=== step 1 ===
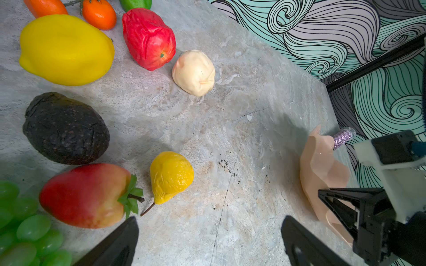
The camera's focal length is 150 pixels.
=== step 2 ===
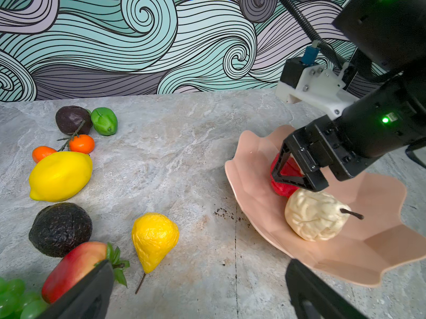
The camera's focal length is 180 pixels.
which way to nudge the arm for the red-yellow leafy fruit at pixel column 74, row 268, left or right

left

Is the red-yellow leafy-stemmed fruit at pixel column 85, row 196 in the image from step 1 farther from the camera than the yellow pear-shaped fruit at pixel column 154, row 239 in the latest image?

no

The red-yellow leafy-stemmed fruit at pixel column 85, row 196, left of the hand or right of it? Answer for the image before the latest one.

left

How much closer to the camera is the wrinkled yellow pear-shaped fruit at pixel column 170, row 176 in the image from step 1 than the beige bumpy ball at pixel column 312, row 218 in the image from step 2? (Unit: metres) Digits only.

0.047

